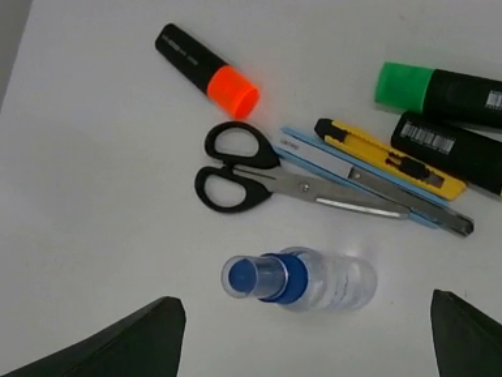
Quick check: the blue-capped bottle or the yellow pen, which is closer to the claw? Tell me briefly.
the blue-capped bottle

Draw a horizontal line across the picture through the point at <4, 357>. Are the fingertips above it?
Yes.

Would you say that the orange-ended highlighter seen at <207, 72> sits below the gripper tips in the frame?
No.

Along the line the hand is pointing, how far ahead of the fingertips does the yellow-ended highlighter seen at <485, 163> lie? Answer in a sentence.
It's 0.129 m.

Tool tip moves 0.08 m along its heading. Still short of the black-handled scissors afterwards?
Yes.

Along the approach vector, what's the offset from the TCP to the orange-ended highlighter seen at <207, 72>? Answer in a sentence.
The orange-ended highlighter seen at <207, 72> is 0.241 m ahead.

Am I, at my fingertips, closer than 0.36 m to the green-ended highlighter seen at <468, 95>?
Yes.

